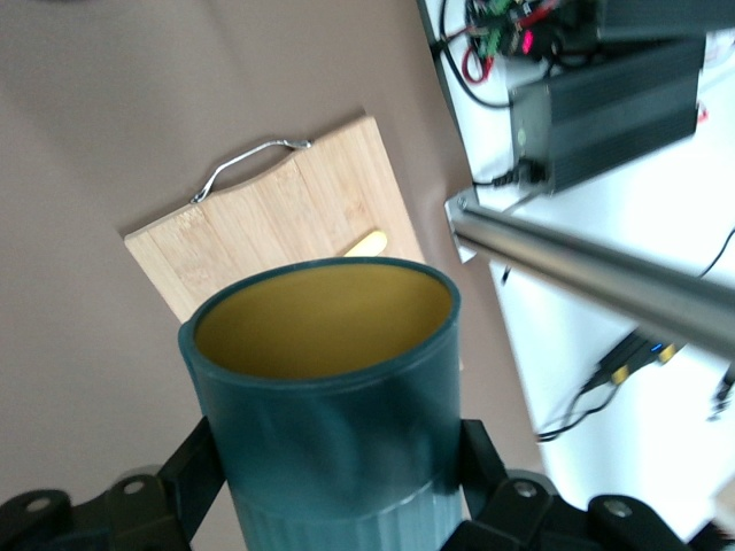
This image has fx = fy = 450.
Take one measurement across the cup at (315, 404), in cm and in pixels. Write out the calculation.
Real size ≈ 7.0 cm
Opposite edges: (200, 405), (459, 404)
Apparent size = √((459 - 200)² + (405 - 404)²) = 259 px
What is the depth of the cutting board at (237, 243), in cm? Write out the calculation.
Real size ≈ 23.8 cm
Opposite edges: (147, 275), (397, 187)
Apparent size = √((397 - 147)² + (275 - 187)²) = 265 px
Distance from the camera = focal length · real size / apparent size = 450 · 23.8 / 265 = 40.4 cm
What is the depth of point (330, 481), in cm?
10.7
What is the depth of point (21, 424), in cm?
37.4
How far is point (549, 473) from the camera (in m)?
0.78
